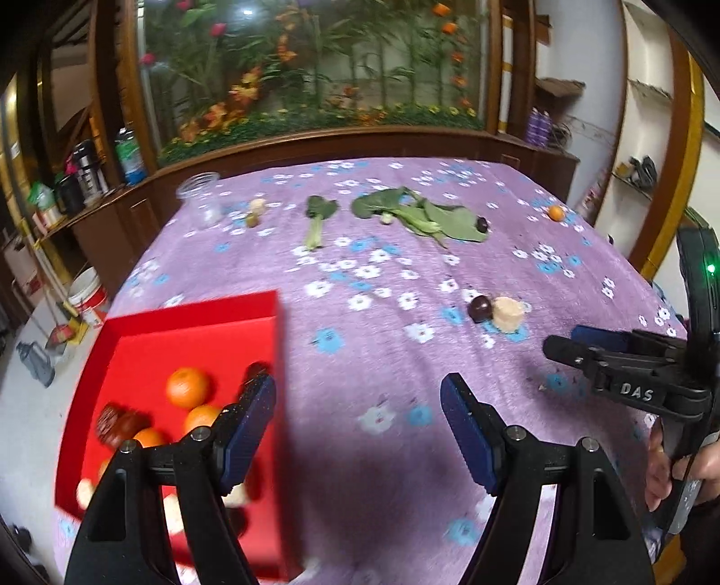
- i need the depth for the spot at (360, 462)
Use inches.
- About 6.6 in.
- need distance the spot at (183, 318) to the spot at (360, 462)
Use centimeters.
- 22.1 cm
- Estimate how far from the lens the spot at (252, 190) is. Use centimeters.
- Somewhere near 52.7 cm.
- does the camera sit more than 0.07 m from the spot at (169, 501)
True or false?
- True.
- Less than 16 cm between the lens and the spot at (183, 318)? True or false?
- False.
